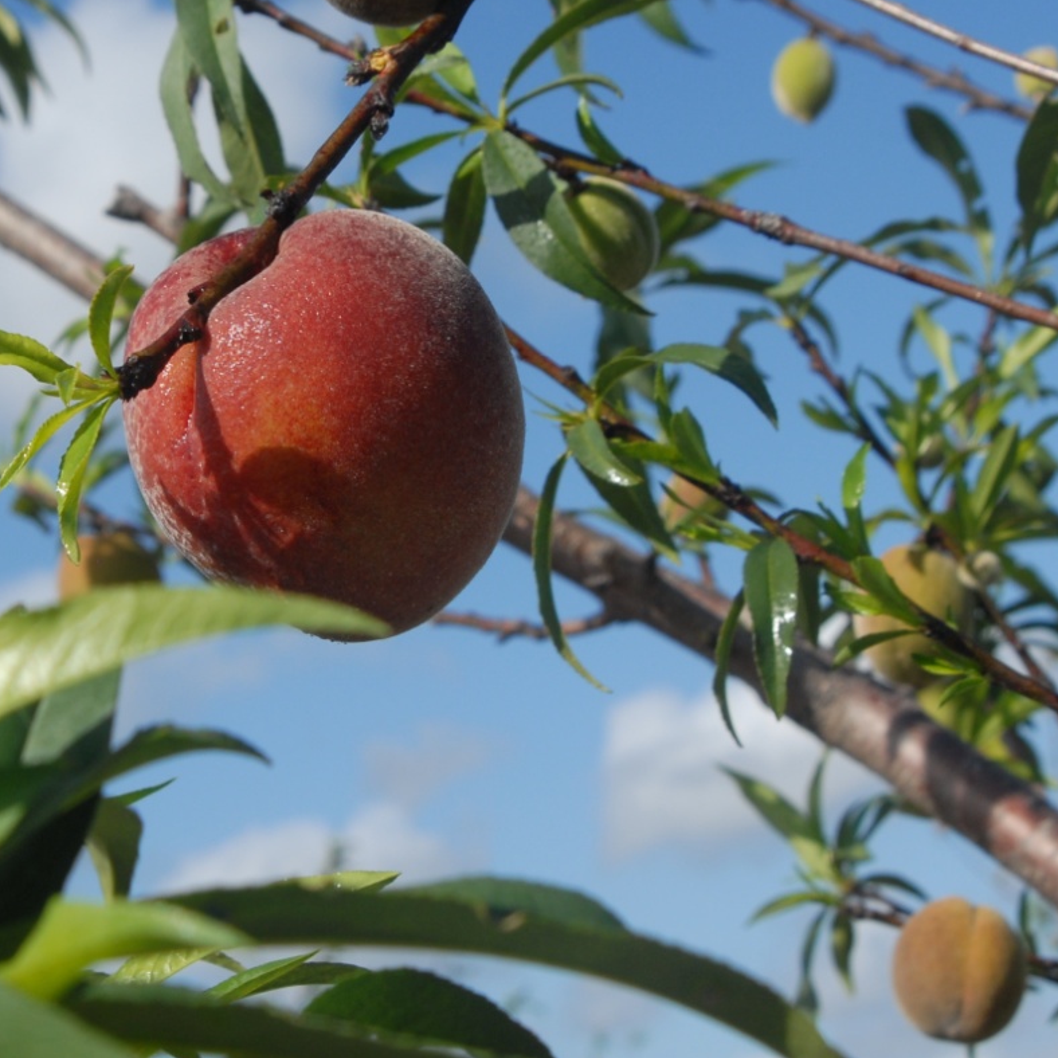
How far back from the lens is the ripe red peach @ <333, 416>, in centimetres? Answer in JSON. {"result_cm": 36.6}
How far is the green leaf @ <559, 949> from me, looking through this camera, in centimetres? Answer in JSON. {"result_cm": 23.3}
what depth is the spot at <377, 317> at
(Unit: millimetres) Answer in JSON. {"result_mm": 373}
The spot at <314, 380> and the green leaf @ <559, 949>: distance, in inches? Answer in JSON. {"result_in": 5.8}
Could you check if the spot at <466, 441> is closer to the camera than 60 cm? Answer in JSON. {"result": true}
